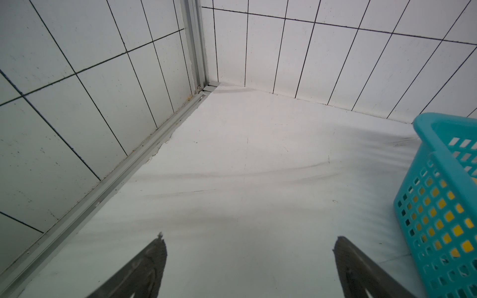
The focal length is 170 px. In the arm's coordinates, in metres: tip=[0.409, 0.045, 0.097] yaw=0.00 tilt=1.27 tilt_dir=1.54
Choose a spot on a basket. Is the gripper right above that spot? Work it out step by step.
Basket: pixel (439, 129)
Where the gripper would land: (238, 277)
Error right in the picture ~ 0.190 m
Error up in the picture ~ 0.097 m
Picture right, in the arm's axes = (cos(yaw), sin(yaw)) = (cos(0.00), sin(0.00)) = (1.000, 0.000)
Picture up, in the arm's axes = (-sin(yaw), cos(yaw)) = (0.000, 1.000)
Move = error right * picture right + error up * picture up = 0.190 * (1.000, 0.000) + 0.097 * (0.000, 1.000) = (0.190, 0.097) m
Target = tip + move = (0.409, 0.045) + (0.190, 0.097) = (0.599, 0.142) m
Length of the move = sqrt(0.190**2 + 0.097**2) = 0.213 m
Lined up (within 0.02 m)? 0.213 >= 0.02, so no
